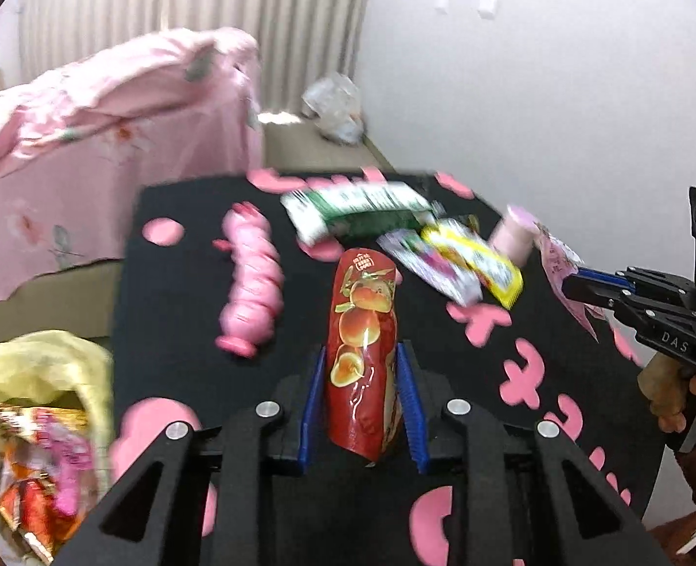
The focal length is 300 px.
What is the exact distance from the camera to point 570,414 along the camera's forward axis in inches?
7.70

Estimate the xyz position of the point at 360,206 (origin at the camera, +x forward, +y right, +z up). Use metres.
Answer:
(0.308, 0.013, 0.080)

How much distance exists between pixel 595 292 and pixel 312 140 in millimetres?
1824

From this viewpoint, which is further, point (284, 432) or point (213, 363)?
point (213, 363)

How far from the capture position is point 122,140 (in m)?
0.33

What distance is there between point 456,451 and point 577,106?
80.0 cm

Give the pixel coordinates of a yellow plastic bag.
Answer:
(35, 369)

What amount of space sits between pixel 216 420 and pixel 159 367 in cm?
5.7

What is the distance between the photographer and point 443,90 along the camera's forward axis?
957 millimetres

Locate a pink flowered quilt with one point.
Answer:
(93, 129)

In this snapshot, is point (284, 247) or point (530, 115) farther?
point (530, 115)

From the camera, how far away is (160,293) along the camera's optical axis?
0.704ft

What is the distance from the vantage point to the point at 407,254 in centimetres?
30.0

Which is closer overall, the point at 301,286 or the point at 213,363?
the point at 213,363

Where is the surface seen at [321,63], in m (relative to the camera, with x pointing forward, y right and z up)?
(1.738, -0.209, 1.570)

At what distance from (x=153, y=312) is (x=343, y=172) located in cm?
33.9

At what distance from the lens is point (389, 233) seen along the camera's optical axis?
12.91 inches

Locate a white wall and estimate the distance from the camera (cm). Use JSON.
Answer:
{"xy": [558, 90], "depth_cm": 49.8}

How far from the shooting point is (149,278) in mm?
222

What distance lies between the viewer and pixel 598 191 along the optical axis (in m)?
0.48
